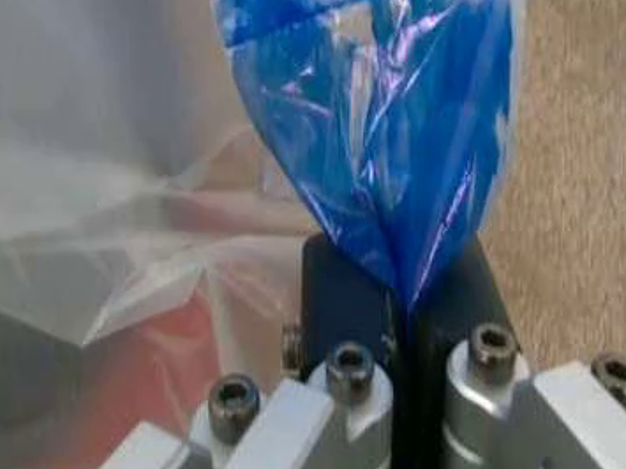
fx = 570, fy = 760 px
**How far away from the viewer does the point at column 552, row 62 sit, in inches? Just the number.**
15.5

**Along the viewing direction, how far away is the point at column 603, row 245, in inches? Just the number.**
13.2

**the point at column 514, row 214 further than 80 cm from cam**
no

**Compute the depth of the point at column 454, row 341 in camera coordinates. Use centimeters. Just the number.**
9.7

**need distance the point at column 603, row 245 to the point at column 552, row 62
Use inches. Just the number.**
4.4

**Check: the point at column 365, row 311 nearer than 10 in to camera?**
yes

